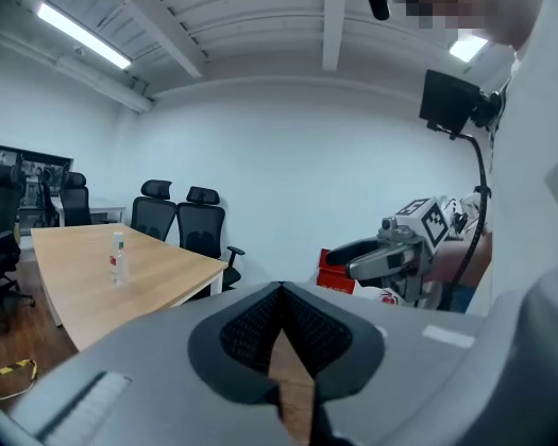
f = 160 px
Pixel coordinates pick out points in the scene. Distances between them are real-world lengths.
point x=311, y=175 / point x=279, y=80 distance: 3.5 feet
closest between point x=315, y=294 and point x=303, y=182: Point x=315, y=294
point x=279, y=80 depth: 4.1 feet
